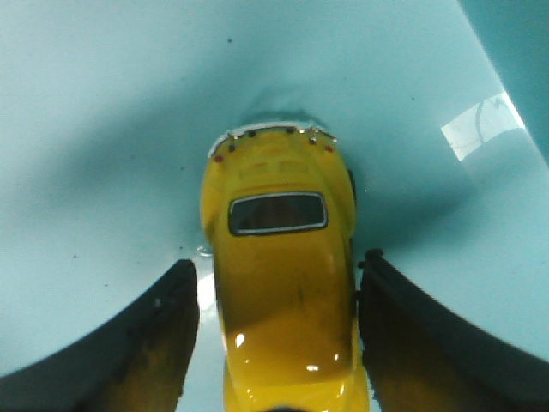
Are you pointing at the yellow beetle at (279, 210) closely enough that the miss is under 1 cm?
No.
